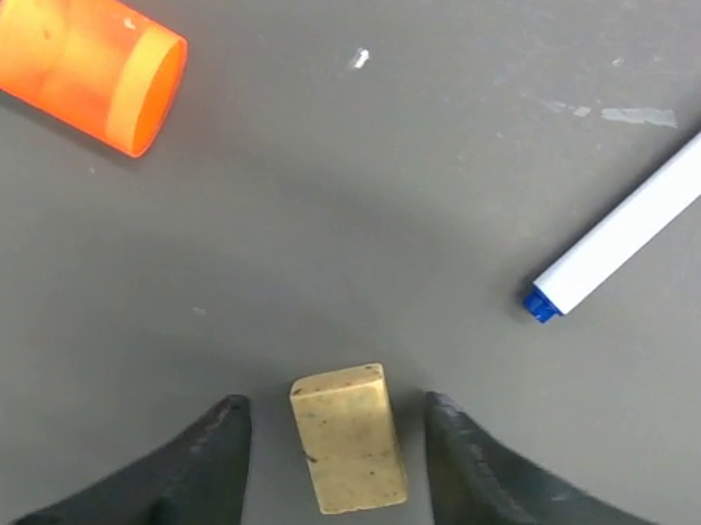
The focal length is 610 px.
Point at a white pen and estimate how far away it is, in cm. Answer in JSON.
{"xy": [681, 170], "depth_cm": 12.8}
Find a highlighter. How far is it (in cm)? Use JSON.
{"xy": [59, 45], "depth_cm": 11.7}
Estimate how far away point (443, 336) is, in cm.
14.6
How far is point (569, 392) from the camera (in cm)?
14.8
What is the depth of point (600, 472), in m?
0.153
